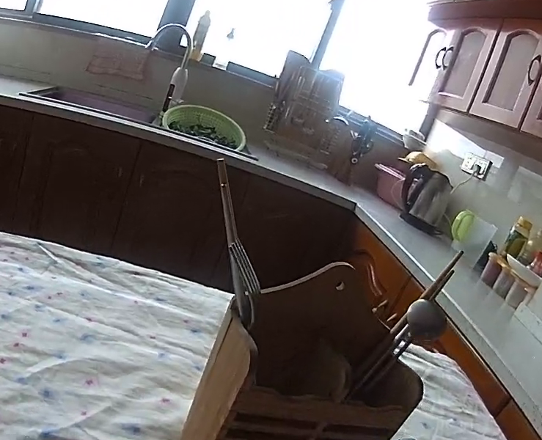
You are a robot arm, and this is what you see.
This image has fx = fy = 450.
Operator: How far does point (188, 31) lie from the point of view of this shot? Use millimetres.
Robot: The camera is 1705 mm from point (188, 31).
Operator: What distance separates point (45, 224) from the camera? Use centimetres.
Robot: Maybe 135.2 cm.
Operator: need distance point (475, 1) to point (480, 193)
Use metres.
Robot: Around 0.768 m, point to point.
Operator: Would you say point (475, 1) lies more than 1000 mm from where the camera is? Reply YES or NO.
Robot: YES
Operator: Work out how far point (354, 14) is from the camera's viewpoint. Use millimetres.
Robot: Looks like 2043 mm.
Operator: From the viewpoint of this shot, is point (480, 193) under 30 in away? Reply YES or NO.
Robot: NO
